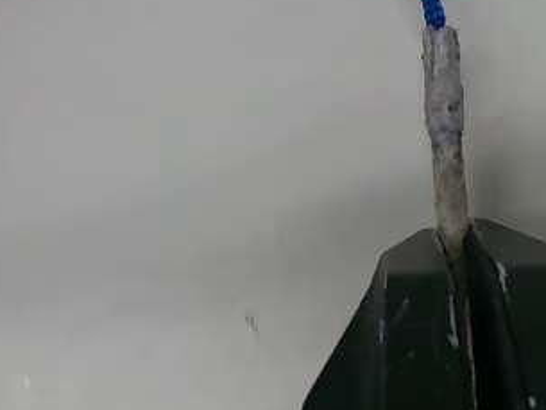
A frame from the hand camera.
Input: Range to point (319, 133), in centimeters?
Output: 10.6 cm, roughly.
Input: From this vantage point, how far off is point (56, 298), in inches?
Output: Roughly 4.5 in.
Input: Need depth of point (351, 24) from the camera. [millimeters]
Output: About 105 mm from the camera.
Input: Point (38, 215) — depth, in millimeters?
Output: Estimated at 116 mm.
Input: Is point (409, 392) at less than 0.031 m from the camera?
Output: no
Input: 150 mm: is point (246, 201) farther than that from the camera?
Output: no
